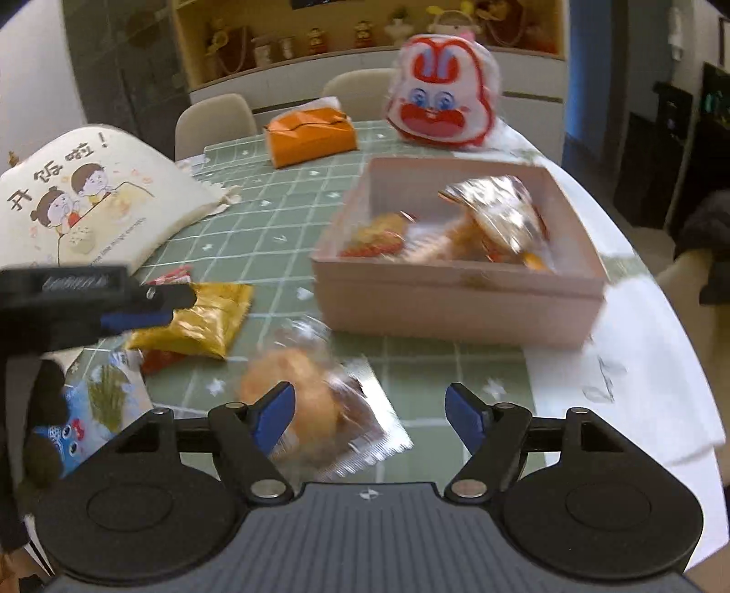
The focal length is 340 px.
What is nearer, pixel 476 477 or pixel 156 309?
pixel 476 477

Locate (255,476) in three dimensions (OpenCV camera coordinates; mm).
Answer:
(-23, 35, 60)

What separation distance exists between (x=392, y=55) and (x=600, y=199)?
5.875 ft

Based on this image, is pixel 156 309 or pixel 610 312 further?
pixel 610 312

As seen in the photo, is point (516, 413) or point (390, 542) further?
point (516, 413)

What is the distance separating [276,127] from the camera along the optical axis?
523 millimetres

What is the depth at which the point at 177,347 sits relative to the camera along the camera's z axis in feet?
0.812

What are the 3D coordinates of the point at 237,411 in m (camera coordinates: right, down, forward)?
(-0.037, 0.030, 0.089)

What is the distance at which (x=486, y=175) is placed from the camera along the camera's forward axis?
332mm

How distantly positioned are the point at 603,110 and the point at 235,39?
289.1 cm

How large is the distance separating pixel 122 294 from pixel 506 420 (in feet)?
0.567

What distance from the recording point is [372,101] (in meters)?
1.000

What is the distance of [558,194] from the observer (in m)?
0.280

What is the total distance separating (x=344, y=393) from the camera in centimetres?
21.9

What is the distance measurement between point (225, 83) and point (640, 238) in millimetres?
2490

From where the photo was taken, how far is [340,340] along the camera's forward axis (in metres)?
0.255

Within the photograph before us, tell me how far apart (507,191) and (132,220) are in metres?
0.447

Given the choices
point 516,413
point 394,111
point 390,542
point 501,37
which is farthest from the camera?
point 501,37

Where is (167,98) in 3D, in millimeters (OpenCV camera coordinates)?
(-1060, -1103, 1316)

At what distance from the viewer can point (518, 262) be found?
27.3cm

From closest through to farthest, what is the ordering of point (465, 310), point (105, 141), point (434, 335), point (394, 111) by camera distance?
point (465, 310) < point (434, 335) < point (105, 141) < point (394, 111)

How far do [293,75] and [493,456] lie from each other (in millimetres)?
1554

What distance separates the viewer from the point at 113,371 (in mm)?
228
